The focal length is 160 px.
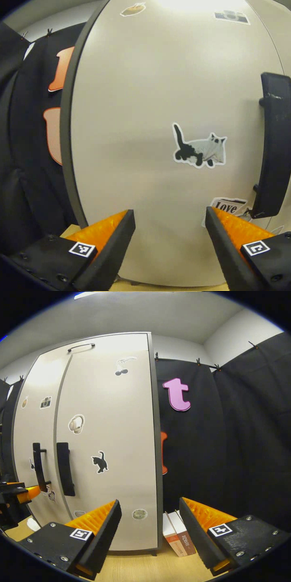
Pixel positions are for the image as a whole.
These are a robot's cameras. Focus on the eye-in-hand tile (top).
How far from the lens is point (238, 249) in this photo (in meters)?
0.060

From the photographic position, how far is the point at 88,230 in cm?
9.9

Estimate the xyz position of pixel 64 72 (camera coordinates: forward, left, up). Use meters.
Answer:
(0.617, 0.433, 0.410)

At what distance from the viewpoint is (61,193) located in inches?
28.70

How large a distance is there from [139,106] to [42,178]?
846 mm

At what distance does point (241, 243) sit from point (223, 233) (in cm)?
2.1

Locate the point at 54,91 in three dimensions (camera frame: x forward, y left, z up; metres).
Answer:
(0.626, 0.471, 0.296)

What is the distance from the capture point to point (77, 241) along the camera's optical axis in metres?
0.078

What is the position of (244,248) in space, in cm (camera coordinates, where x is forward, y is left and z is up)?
(5.4, -5.3, -6.9)

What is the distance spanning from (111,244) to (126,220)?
0.151 ft

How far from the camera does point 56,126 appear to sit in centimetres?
63.9

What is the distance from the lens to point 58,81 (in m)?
0.620

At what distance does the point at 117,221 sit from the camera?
0.125 metres

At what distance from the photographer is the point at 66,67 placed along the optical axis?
0.618 metres

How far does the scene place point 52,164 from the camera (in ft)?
2.276

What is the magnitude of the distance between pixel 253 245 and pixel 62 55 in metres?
1.019

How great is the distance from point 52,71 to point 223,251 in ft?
3.179
